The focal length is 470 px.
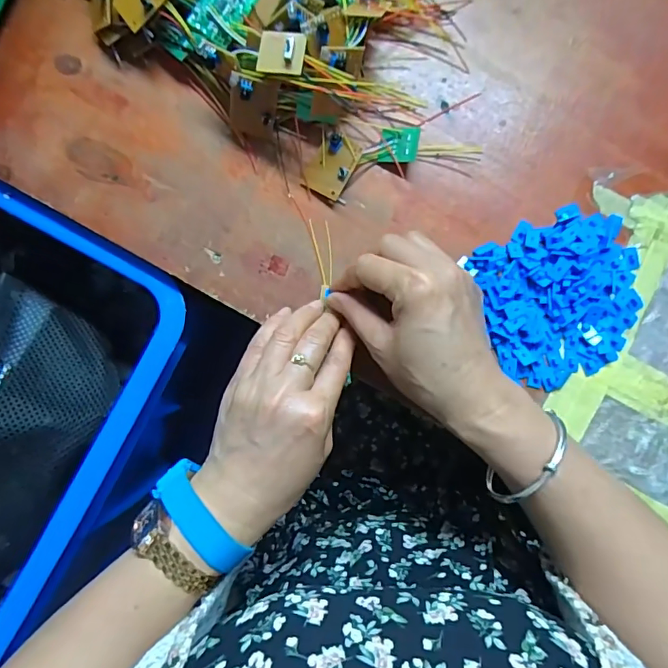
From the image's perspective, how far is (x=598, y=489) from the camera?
0.268 metres

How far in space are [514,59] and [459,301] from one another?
0.215 meters

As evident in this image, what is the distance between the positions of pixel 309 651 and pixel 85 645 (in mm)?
164

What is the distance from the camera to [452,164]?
1.138ft

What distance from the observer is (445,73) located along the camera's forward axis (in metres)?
0.353

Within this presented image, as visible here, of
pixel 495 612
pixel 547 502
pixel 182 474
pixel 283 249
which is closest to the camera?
pixel 495 612

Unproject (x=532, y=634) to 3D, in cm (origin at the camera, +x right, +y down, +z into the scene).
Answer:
(8.8, 13.4, 21.0)

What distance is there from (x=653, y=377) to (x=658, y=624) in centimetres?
16.0

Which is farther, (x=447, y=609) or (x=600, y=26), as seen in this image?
(x=600, y=26)

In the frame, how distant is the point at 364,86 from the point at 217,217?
0.474 ft

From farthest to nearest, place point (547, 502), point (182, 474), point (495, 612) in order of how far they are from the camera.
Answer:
point (182, 474)
point (547, 502)
point (495, 612)

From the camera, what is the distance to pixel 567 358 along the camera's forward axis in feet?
1.113

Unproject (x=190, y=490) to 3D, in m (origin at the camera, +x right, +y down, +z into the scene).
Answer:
(-0.087, 0.095, 0.287)

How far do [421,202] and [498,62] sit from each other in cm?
12.2

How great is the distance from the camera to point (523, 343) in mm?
337

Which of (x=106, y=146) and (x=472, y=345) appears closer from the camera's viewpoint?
(x=472, y=345)

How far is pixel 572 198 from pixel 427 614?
0.294 metres

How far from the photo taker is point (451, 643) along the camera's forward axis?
20.5 centimetres

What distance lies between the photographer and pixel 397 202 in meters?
0.346

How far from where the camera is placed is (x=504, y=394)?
0.885ft

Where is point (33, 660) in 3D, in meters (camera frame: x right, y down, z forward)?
(-0.177, 0.193, 0.279)

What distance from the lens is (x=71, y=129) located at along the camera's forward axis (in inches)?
13.86

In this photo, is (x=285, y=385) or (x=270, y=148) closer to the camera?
(x=285, y=385)
